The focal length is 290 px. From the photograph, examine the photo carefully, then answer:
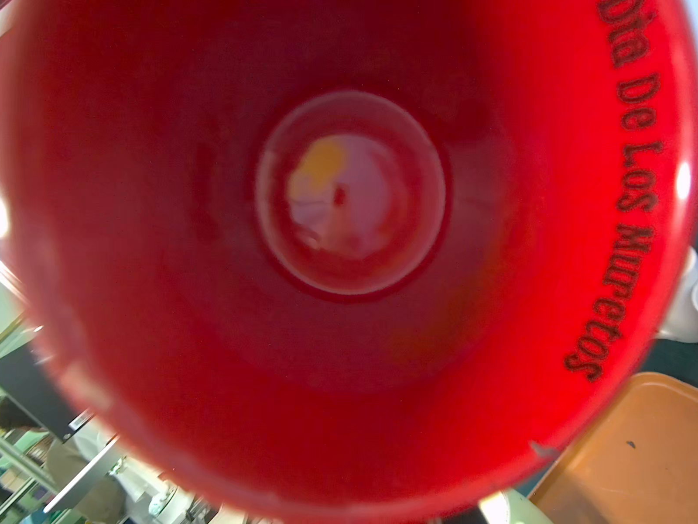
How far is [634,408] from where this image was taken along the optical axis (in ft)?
1.116

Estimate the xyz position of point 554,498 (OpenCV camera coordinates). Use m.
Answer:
(0.241, 0.257, 0.345)

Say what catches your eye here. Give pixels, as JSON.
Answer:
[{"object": "black skull mug", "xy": [344, 253]}]

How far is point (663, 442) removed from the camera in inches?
11.89

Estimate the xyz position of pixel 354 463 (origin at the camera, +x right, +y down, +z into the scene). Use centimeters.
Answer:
(0.1, 3.7, 6.1)

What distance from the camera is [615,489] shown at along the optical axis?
0.308 m

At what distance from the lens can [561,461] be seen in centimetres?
35.6

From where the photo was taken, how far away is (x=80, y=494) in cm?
85.9

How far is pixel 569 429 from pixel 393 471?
33 mm

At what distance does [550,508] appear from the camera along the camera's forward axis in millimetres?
342

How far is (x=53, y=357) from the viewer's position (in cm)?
5.3

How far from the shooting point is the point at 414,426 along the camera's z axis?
0.223 ft
